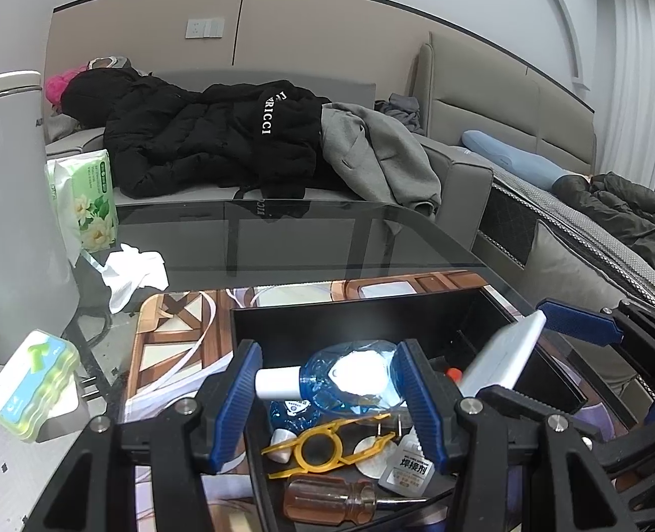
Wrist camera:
Depth of the tissue pack located at 89,200 from the viewer? [centimeters]
27 centimetres
Depth of the brown-handled screwdriver located at 332,497 from the viewer? [centimeters]
12 centimetres
Depth of the printed mat located at 167,334 from the viewer? [centimeters]
22 centimetres
Depth of the surface at 391,353 from the viewer? [centimeters]
11 centimetres
Depth of the surface at 376,243 from the viewer? [centimeters]
43 centimetres
Depth of the black box located at 342,314 from the viewer? [centimeters]
18 centimetres
What's the distance from my viewpoint to the surface at 381,167? [centimeters]
86 centimetres
